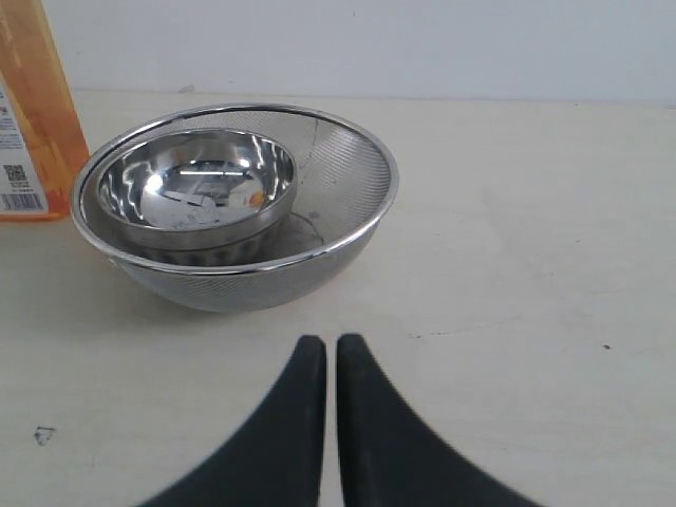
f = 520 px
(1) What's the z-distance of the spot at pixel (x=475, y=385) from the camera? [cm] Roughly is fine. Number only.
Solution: 31
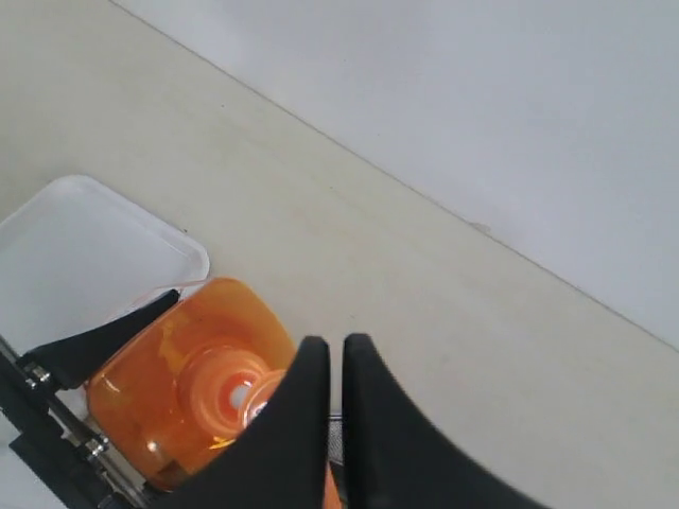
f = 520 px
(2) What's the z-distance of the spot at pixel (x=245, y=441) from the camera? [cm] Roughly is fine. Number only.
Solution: 7
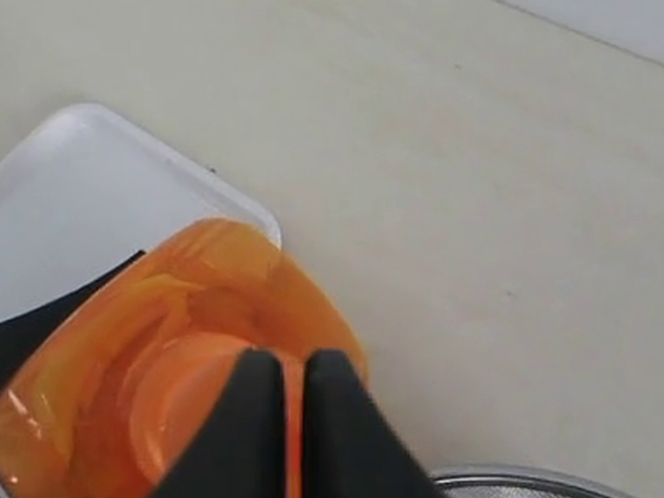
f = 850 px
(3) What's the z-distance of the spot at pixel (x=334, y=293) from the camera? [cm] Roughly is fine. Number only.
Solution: 43
